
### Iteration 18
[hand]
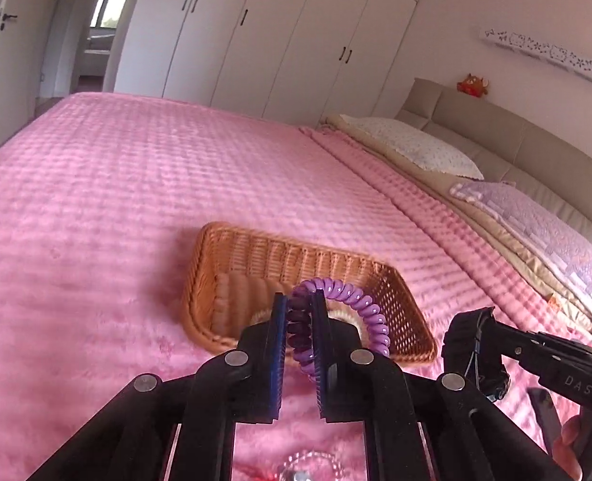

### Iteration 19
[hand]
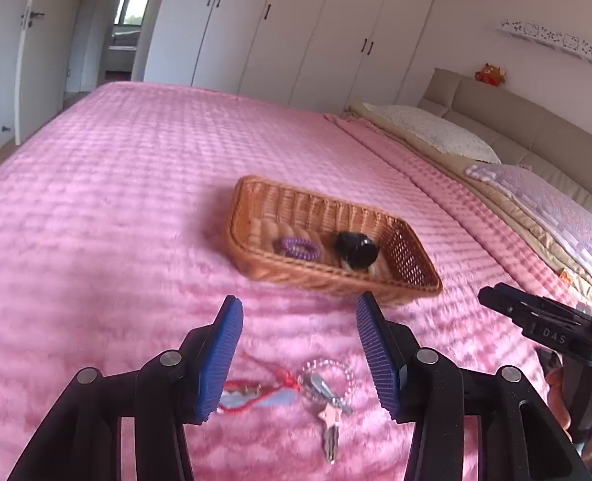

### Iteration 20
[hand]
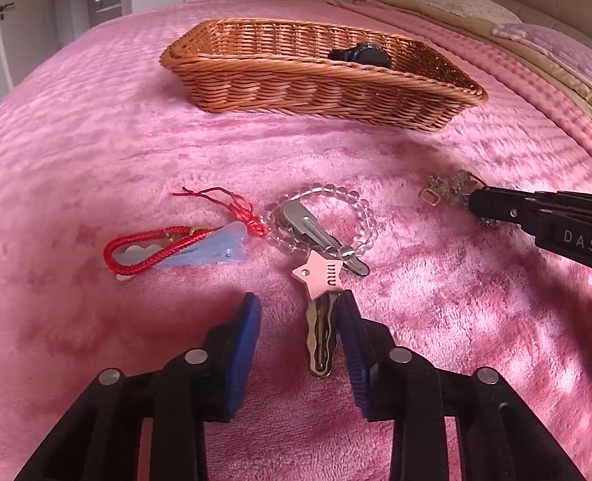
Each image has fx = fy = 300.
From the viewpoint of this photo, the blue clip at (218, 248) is 5.0 inches away.
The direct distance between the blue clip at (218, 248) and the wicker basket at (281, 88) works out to 5.8 inches.
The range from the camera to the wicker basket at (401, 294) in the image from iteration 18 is 15.4 inches.
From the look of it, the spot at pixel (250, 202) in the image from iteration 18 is 22.4 inches from the camera.
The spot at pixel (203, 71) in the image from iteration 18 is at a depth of 65.7 inches.
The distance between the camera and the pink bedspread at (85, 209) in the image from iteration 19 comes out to 13.1 inches.
